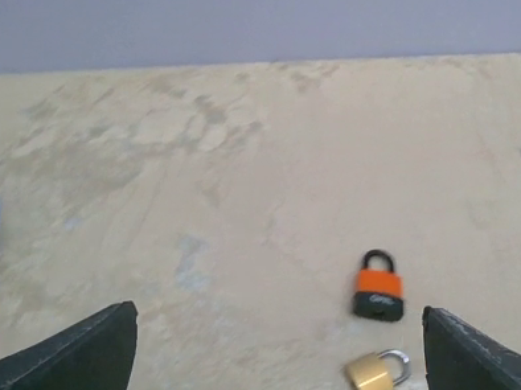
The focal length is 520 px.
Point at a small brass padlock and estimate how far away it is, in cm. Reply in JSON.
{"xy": [369, 374], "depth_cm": 43.4}
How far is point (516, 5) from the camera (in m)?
0.67
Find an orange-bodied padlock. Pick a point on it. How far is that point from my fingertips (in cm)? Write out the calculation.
Where the fingertips would meet: at (277, 318), depth ≈ 14.8 cm
Orange-bodied padlock: at (378, 298), depth ≈ 46.2 cm
Forward = object depth − fingertip depth = 46.2 − 14.8 = 31.4 cm
Right of the fingertips ≈ 7.3 cm
Down from the fingertips ≈ 3.4 cm
Total distance = √(forward² + right² + down²) = √(31.4² + 7.3² + 3.4²) = 32.4 cm
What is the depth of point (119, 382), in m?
0.13
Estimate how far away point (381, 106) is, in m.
0.63
